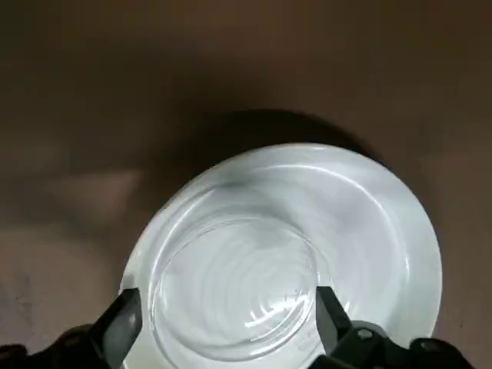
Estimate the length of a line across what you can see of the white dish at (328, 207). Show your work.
Actual size: about 17.7 cm
Opposite edges: (127, 263), (438, 250)
Apparent size = sqrt((438 - 127)^2 + (263 - 250)^2) = 311 px
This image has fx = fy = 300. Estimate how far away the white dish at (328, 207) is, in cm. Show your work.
Depth = focal length * actual size / apparent size = 300 * 17.7 / 311 = 17.1 cm
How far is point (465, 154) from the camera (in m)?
0.188
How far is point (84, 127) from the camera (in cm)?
14.5
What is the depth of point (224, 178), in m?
0.153
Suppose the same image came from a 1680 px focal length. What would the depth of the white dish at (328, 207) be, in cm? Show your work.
Depth = focal length * actual size / apparent size = 1680 * 17.7 / 311 = 95.6 cm
